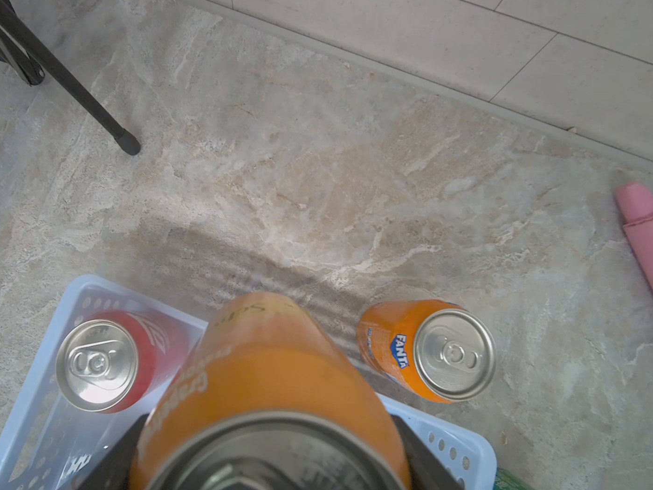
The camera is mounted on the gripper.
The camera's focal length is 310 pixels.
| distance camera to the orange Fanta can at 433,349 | 22.3 cm |
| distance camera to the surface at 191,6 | 36.4 cm |
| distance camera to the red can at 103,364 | 18.2 cm |
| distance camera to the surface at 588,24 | 31.5 cm |
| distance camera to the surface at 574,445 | 34.7 cm |
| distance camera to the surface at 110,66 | 33.7 cm |
